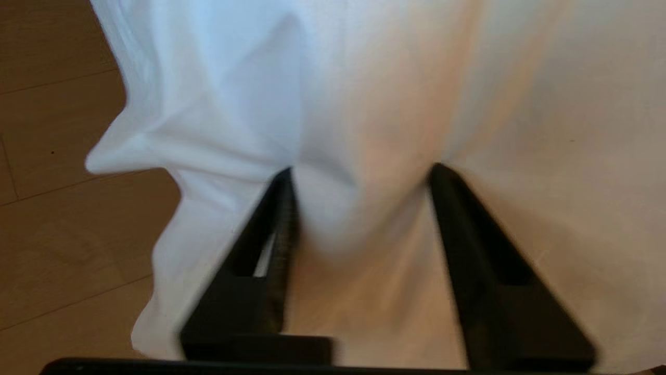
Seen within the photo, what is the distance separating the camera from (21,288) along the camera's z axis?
1.795ft

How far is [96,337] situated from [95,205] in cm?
22.4

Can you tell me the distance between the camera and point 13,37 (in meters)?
0.620

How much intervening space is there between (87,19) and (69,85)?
141 millimetres

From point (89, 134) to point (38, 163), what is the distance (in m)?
0.095

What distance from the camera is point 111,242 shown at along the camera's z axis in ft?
1.930

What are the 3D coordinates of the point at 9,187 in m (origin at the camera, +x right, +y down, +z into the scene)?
(-0.563, -0.006, 0.573)

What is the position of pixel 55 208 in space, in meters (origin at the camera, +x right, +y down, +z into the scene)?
(-0.491, 0.031, 0.581)

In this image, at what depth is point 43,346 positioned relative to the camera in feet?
1.770

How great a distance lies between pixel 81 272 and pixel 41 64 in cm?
39.4

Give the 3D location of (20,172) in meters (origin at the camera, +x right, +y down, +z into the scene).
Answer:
(-0.552, -0.031, 0.581)

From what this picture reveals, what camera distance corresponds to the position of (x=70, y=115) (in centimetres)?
61.4

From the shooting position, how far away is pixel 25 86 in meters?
0.608

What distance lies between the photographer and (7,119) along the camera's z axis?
59.3 centimetres

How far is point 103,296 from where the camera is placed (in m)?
0.570

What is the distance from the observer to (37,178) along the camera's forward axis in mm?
584

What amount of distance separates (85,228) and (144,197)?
108mm

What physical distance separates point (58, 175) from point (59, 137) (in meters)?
0.071
